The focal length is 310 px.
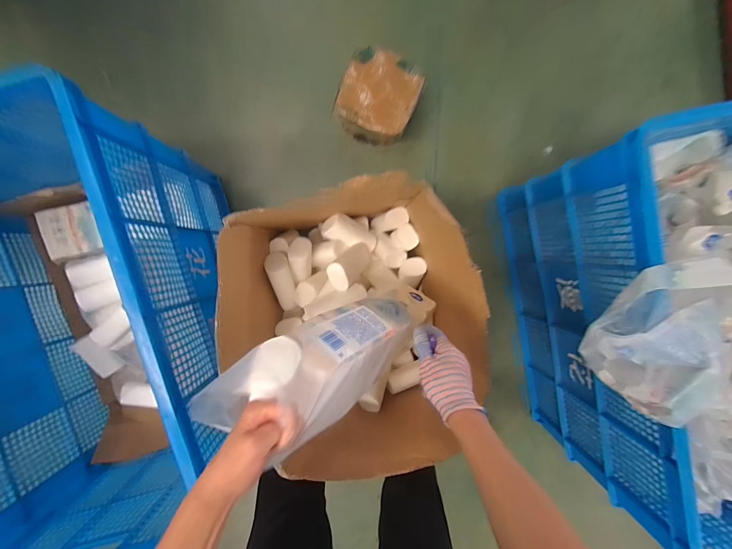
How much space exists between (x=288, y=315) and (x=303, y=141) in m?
0.561

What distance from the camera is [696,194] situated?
606mm

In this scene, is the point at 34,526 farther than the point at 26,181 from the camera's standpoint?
No

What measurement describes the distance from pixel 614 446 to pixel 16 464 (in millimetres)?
1294

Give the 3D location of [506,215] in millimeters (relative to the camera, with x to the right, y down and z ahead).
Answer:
(427, -180, 943)

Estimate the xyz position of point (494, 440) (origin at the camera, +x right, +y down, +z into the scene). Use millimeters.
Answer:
(144, 186, 347)

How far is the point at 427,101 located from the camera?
92.0 centimetres

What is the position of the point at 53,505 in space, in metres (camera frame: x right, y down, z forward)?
(-0.712, 0.526, 0.705)

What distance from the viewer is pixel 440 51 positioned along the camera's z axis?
0.908 m

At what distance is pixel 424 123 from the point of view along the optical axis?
3.026 feet

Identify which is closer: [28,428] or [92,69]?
[28,428]

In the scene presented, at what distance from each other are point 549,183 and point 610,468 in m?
0.653

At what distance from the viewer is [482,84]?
3.003 feet

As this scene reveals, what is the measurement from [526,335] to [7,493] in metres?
1.314

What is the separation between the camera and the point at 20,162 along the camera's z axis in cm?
70.4

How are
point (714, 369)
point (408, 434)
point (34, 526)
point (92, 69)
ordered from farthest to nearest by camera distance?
point (92, 69), point (34, 526), point (408, 434), point (714, 369)

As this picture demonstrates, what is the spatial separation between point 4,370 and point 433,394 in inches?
38.03

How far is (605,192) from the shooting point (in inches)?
22.52

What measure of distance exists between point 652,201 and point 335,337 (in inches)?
20.15

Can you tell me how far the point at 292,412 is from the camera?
312mm

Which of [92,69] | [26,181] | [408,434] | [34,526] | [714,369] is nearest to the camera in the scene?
[714,369]

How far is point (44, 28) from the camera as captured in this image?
2.922 ft

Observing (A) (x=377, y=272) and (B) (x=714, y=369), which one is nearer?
(B) (x=714, y=369)
